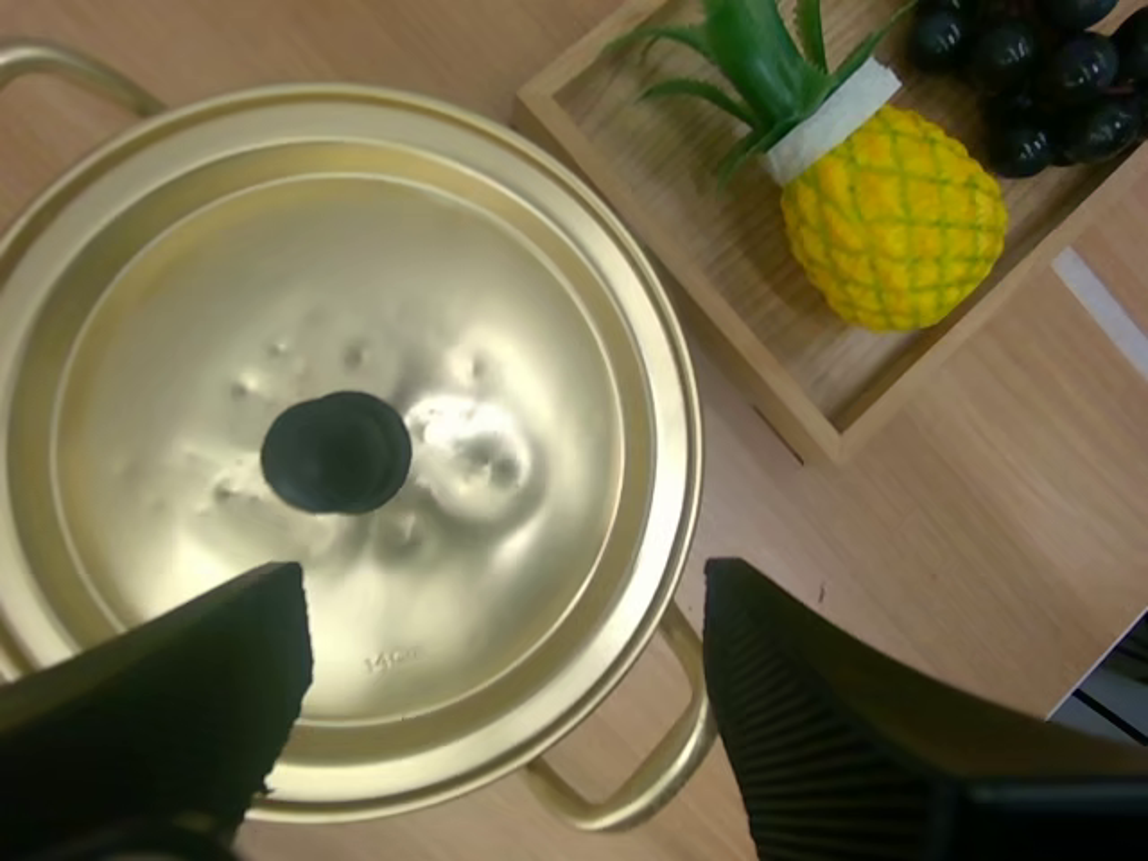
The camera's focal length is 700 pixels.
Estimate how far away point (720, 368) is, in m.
0.252
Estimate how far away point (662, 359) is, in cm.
17.5
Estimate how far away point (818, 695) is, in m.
0.074
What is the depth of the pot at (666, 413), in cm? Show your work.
Real size ≈ 17.1 cm
Edges: (351, 86), (351, 820)
Apparent size = 820 - 86 = 734 px
Depth = focal length * real size / apparent size = 700 * 17.1 / 734 = 16.3 cm
